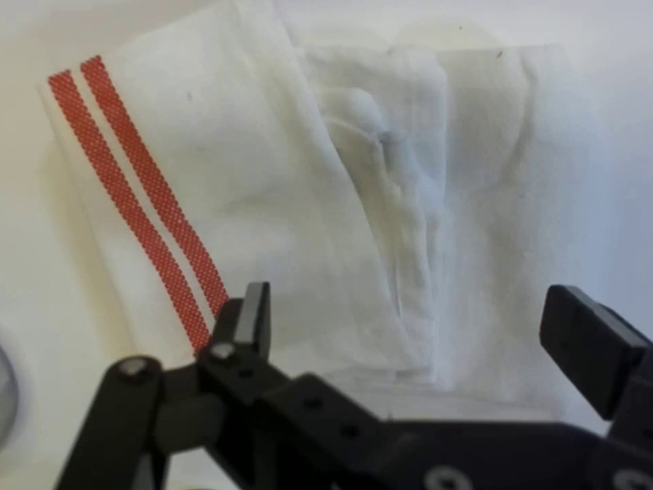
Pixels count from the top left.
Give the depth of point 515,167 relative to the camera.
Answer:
about 7.9 inches
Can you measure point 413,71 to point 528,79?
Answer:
about 1.8 inches
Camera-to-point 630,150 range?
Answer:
about 8.0 inches
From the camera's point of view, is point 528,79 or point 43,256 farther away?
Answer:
point 43,256
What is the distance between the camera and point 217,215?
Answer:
about 8.1 inches
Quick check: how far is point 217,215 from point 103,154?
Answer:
about 2.0 inches
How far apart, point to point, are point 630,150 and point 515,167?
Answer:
about 1.8 inches
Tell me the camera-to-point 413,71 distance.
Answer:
about 7.5 inches
